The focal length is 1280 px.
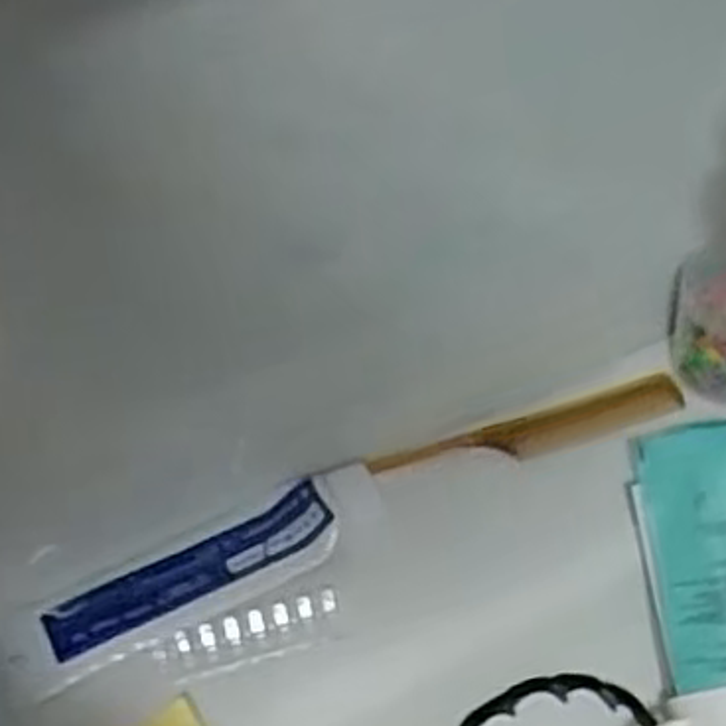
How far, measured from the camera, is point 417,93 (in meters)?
0.605

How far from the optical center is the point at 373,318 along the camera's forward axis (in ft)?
2.464

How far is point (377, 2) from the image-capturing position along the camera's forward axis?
0.532 metres

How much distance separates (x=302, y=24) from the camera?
0.533 meters

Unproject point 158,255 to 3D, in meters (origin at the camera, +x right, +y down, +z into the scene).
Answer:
(-0.105, -0.055, 0.683)

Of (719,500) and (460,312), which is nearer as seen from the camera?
(719,500)

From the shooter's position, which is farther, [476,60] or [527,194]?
[527,194]

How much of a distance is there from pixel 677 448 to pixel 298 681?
0.716 feet

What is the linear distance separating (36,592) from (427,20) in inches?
13.51

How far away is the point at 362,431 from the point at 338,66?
0.927ft

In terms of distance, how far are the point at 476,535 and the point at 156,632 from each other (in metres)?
0.170

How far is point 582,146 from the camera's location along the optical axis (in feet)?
2.172

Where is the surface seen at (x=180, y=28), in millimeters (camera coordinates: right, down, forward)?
(-70, -129, 518)

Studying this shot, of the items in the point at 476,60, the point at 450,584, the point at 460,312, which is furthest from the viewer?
the point at 460,312

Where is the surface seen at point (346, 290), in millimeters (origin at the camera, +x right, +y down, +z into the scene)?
(-9, -40, 731)

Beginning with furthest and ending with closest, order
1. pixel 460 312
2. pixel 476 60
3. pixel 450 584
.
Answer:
pixel 460 312 > pixel 450 584 > pixel 476 60

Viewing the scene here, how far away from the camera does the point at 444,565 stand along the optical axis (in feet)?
2.153

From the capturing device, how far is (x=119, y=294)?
27.71 inches

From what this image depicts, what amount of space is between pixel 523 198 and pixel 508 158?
0.032m

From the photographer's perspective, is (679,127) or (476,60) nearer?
(476,60)

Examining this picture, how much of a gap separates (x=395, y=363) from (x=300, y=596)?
0.187 m

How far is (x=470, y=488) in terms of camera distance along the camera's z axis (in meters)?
0.679

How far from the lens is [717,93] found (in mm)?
635
